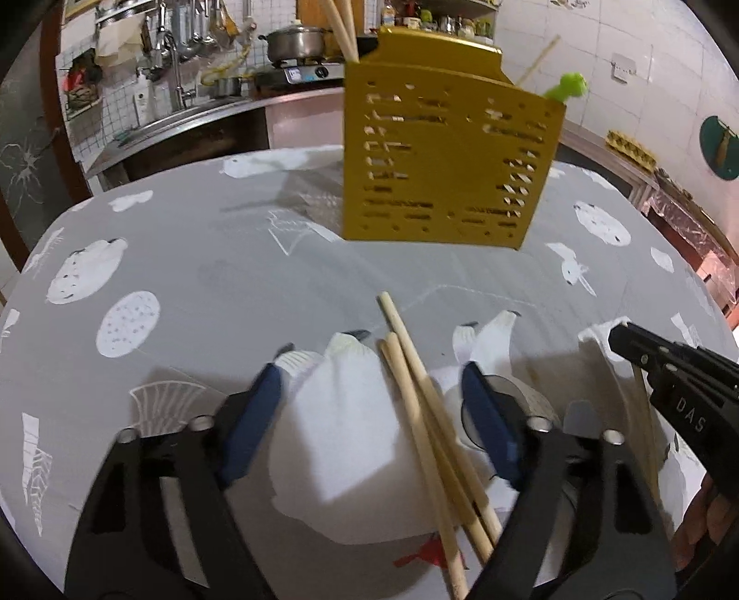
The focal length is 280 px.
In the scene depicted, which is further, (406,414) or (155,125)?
(155,125)

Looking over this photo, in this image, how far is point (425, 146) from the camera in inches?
6.26

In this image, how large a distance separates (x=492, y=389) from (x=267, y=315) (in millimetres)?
127

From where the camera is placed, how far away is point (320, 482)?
0.332ft

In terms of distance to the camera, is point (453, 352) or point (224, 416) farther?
point (453, 352)

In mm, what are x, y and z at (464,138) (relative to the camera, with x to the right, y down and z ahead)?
(60, -98, 154)

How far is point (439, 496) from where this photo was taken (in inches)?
3.83

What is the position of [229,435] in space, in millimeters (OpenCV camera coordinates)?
(-41, 41, 68)

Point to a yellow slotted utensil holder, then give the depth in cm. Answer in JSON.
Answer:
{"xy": [443, 156], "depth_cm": 16.4}

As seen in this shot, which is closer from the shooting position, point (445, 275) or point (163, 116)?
point (445, 275)

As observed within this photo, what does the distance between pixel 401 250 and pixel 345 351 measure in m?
0.090

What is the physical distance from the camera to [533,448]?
0.206 feet

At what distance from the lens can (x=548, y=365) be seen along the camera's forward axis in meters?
0.142

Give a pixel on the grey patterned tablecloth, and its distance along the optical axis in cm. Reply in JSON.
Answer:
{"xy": [208, 276], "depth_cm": 17.7}

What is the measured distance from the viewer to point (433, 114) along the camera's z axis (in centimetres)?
14.3

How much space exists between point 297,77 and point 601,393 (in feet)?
3.629

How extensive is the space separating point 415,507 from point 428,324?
10.0cm

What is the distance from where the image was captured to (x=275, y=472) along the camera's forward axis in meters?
0.102

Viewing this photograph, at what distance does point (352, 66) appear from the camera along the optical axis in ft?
0.397
